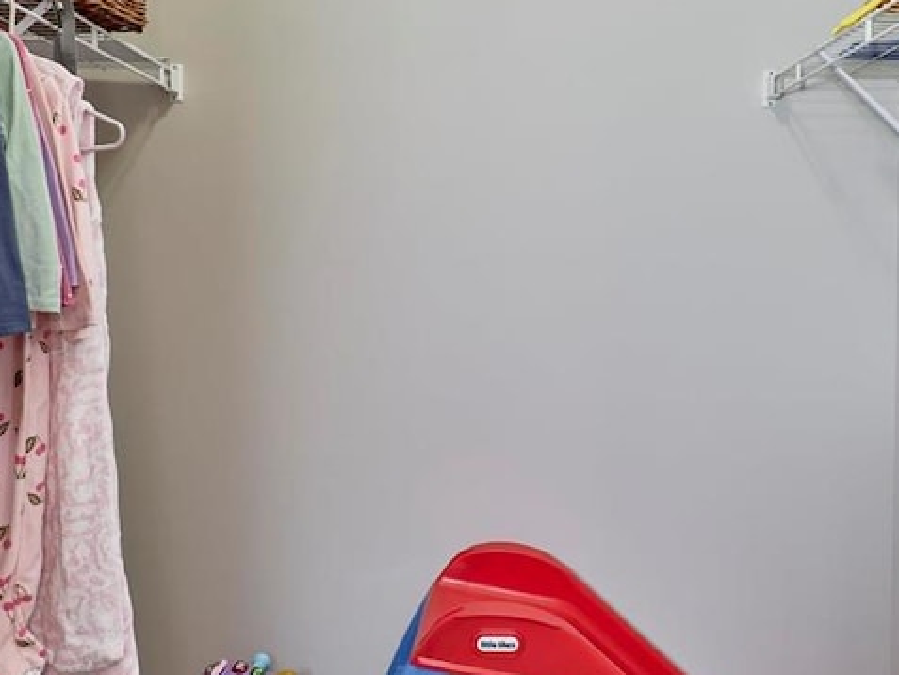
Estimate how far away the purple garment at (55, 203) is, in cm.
144.2
